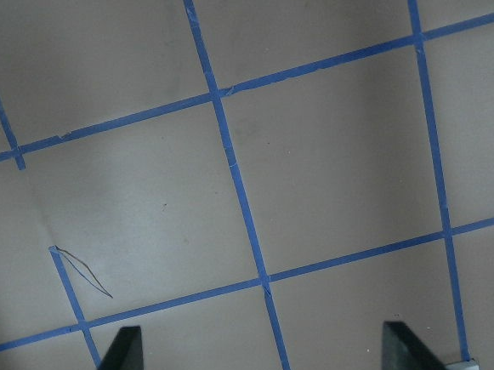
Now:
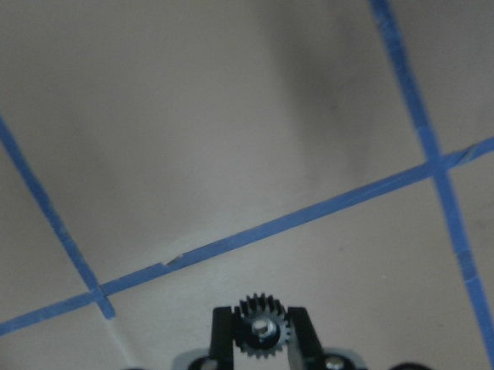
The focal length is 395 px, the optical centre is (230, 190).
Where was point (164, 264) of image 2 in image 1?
[59, 136]
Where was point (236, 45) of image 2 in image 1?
[111, 14]
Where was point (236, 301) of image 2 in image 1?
[101, 165]
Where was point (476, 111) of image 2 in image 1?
[234, 67]
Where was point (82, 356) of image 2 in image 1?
[0, 195]
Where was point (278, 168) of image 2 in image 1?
[129, 85]
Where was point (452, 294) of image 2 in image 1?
[224, 173]
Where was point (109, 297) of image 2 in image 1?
[23, 155]
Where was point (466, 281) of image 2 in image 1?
[231, 166]
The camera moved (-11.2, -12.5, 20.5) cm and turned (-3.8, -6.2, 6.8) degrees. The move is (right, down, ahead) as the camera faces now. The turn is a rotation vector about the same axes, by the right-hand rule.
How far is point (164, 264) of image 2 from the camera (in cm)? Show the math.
Same point in image 1: (59, 136)
Lens distortion: small
With the camera's turn undone = (59, 136) rotated by (3.8, 6.2, -6.8) degrees = (100, 129)
Parallax in y = 129 - 264 = -135 px
Pixels from centre = 129 - 190 = -61 px
Depth = (focal length · move down - pixels from centre · move ahead) / parallax = (395 · (-12.5) - (-61) · 20.5) / (-135) = (-4937.5 - (-1250.5)) / (-135) = -3687 / (-135) = 27.3 cm
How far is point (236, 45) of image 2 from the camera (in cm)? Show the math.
Same point in image 1: (111, 14)
Lens distortion: small
With the camera's turn undone = (111, 14) rotated by (3.8, 6.2, -6.8) degrees = (132, 0)
Parallax in x = 132 - 236 = -104 px
Pixels from centre = 132 - 230 = -98 px
Depth = (focal length · move right - pixels from centre · move ahead) / parallax = (395 · (-11.2) - (-98) · 20.5) / (-104) = (-4424 - (-2009)) / (-104) = -2415 / (-104) = 23.2 cm
